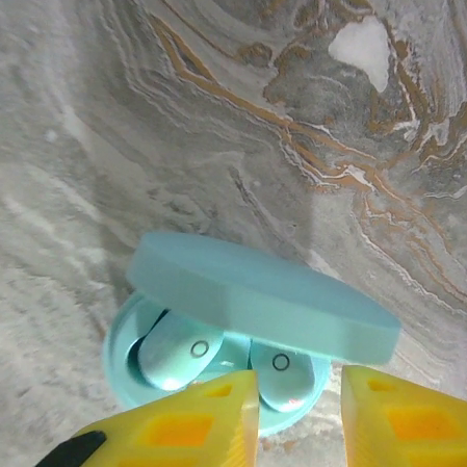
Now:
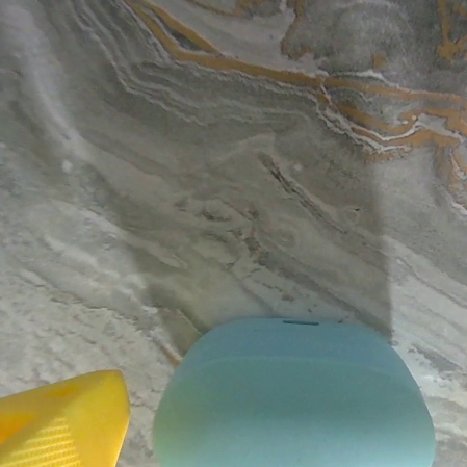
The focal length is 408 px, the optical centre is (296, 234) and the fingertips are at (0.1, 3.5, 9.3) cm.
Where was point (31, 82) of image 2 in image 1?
[40, 55]
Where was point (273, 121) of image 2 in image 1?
[245, 143]
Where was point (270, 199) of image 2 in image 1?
[230, 204]
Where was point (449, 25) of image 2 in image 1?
[376, 110]
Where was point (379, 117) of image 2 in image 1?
[322, 159]
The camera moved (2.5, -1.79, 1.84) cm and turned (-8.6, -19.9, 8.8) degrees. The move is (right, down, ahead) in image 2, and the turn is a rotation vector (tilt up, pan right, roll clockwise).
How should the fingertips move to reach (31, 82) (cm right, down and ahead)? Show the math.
Same point in image 1: (40, 55)
Lens distortion: small
With the camera's turn undone = (40, 55) rotated by (8.6, 19.9, -8.8) degrees = (172, 39)
Shift in x = 172 - 31 = 141 px
Pixels from centre = 172 - 296 = -124 px
Depth = (focal length × move right - pixels from centre × move ahead) / shift = (408 × 2.5 - (-124) × 1.84) / 141 = (1020 - (-228.16)) / 141 = 1248.16 / 141 = 8.9 cm
Right of the camera = (x - centre x) × depth / focal length = (31 - 296) × 8.9 / 408 = -5.8 cm
Down from the camera = (y - centre y) × depth / focal length = (82 - 234) × 8.9 / 408 = -3.3 cm
Offset = (right, down, depth) - fingertips = (-5.8, -3.3, 8.9) - (0.1, 3.5, 9.3) = (-5.9, -6.8, -0.4) cm
Between the fingers? no
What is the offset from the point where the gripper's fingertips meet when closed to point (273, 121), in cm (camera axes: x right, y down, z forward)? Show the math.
Same point in image 1: (245, 143)
Lens distortion: small
With the camera's turn undone = (245, 143) rotated by (8.6, 19.9, -8.8) degrees = (370, 72)
Shift in x = 370 - 273 = 97 px
Pixels from centre = 370 - 296 = 74 px
Depth = (focal length × move right - pixels from centre × move ahead) / shift = (408 × 2.5 - 74 × 1.84) / 97 = (1020 - 136.16) / 97 = 883.84 / 97 = 9.1 cm
Right of the camera = (x - centre x) × depth / focal length = (273 - 296) × 9.1 / 408 = -0.5 cm
Down from the camera = (y - centre y) × depth / focal length = (121 - 234) × 9.1 / 408 = -2.5 cm
Offset = (right, down, depth) - fingertips = (-0.5, -2.5, 9.1) - (0.1, 3.5, 9.3) = (-0.6, -6.0, -0.2) cm
Between the fingers? no
